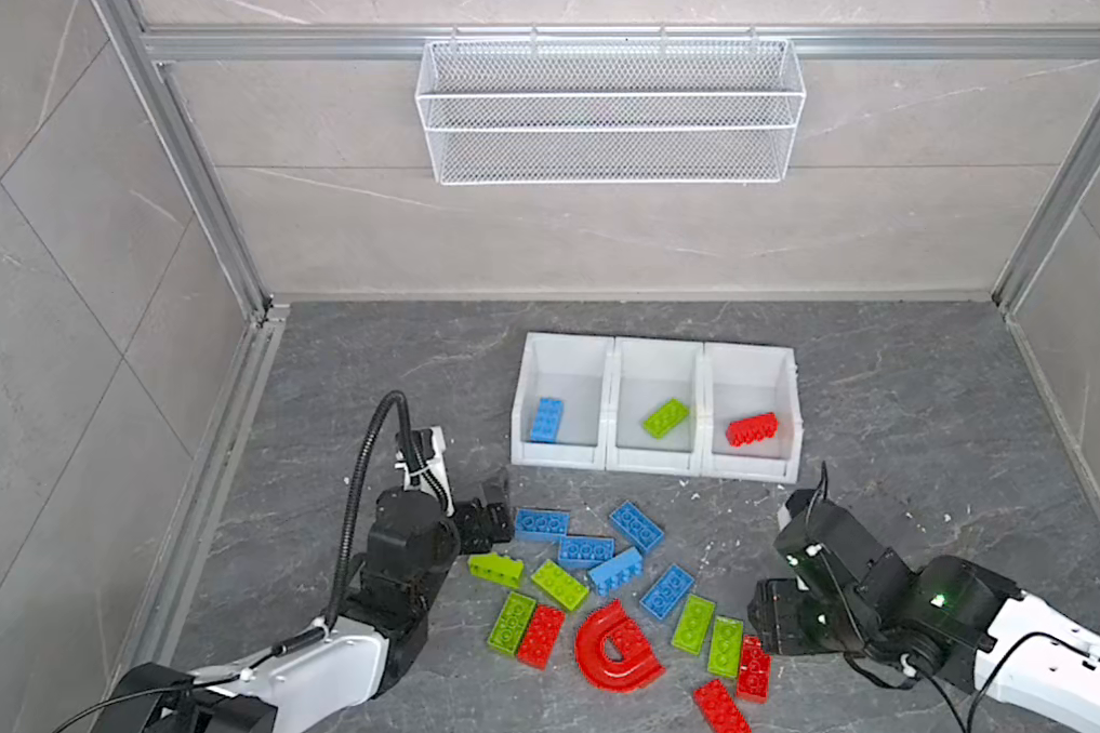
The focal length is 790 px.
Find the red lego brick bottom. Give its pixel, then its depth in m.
(730, 728), 0.812 m
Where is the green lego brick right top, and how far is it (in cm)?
(663, 421), 107.8 cm
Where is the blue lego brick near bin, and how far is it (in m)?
(546, 420), 1.069 m
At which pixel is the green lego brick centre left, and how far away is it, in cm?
(552, 577), 92.3 cm
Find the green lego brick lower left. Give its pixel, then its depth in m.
(508, 624), 0.890 m
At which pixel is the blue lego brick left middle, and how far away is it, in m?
(530, 524), 0.963 m
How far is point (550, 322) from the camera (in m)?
1.21
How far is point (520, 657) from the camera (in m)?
0.87
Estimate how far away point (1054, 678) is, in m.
0.50
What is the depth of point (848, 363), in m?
1.15
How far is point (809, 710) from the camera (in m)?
0.85
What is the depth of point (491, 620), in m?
0.89
